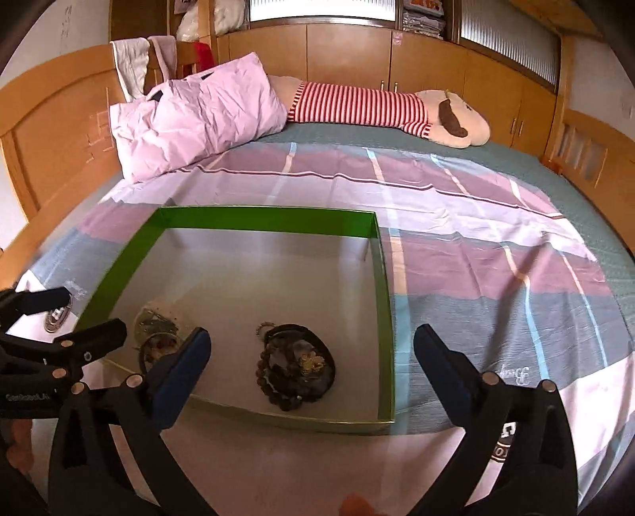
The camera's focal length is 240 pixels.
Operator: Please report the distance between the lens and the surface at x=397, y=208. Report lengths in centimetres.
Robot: About 39.0 centimetres.
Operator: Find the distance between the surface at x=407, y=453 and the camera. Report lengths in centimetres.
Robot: About 14.0 centimetres.
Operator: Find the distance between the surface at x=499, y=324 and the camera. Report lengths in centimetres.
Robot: About 21.6 centimetres.
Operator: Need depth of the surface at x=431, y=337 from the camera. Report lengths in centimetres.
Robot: About 8.5 centimetres.
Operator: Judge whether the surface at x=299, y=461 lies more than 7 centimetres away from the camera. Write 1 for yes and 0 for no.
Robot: 1
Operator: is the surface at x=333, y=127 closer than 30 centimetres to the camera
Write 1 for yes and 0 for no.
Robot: 0
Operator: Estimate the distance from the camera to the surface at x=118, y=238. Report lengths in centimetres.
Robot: About 34.1 centimetres.
